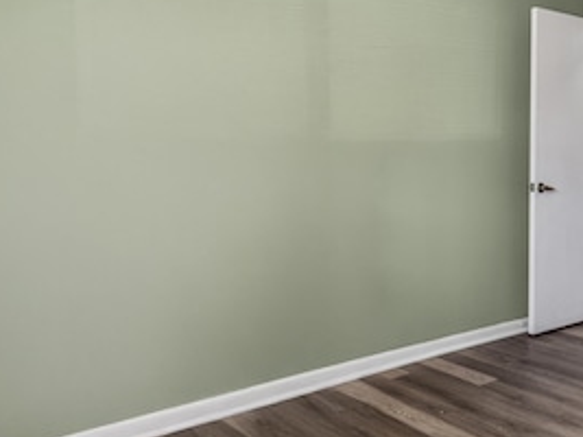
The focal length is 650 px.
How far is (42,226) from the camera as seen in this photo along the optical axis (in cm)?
260

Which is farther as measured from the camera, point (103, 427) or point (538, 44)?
point (538, 44)

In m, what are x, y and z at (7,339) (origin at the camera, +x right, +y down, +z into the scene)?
(-1.04, 0.43, 2.58)

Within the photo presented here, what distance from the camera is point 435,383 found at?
3389mm

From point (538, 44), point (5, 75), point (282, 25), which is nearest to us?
point (5, 75)

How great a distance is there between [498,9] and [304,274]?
2.14 meters

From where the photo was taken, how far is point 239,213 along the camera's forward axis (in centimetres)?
304

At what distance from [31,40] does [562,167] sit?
3.20 metres

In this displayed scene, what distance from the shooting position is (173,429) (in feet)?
9.64

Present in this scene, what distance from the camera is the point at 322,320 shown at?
3358 millimetres

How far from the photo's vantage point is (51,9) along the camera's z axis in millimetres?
2518

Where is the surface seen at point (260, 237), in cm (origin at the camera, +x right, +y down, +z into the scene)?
(-13, 8, 312)

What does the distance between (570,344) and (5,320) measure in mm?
3141

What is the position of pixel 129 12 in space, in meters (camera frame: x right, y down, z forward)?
(-0.66, -0.86, 2.67)

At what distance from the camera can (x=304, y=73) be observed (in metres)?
3.16

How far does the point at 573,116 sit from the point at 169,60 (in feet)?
9.02

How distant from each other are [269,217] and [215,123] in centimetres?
53

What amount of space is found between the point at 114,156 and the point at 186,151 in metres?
0.31

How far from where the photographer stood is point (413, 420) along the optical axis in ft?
9.72

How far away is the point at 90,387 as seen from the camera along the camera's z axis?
2759 mm

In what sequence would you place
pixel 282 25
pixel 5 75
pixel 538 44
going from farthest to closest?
pixel 538 44, pixel 282 25, pixel 5 75

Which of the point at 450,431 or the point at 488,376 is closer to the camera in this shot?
the point at 450,431

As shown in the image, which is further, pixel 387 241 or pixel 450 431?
pixel 387 241
